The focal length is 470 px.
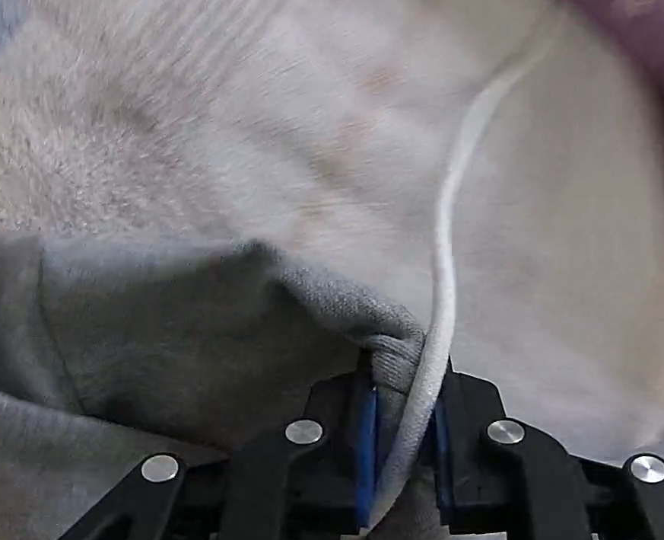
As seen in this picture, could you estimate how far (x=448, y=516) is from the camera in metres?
0.064

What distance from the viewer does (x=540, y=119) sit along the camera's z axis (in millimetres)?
297

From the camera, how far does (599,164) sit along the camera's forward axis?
1.063 ft

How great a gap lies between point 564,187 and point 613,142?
0.087 m

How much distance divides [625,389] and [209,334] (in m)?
0.346

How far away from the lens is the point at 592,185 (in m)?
0.320

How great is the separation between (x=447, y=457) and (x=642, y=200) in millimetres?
390

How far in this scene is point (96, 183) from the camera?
19.0cm

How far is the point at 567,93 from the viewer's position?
0.311m

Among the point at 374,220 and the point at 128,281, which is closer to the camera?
the point at 128,281

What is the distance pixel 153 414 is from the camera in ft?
0.514

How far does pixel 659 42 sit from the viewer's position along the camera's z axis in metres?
0.315

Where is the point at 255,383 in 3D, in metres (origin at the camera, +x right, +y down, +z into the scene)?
(-0.026, 0.037, 0.149)

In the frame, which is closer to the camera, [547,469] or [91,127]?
[547,469]

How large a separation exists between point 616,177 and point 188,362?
0.355 meters

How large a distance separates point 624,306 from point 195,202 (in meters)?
0.334

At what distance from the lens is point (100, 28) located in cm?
18.5

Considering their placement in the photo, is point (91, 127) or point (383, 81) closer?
point (91, 127)

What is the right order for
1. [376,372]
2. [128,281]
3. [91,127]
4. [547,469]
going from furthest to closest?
[91,127] → [128,281] → [376,372] → [547,469]

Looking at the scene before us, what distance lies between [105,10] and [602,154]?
0.366m

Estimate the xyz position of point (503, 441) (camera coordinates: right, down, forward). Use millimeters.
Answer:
(27, 29, 70)

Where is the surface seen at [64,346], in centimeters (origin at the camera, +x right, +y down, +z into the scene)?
(-9.8, 2.9, 14.8)

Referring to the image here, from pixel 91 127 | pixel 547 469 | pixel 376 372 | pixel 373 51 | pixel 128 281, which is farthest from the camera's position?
pixel 373 51
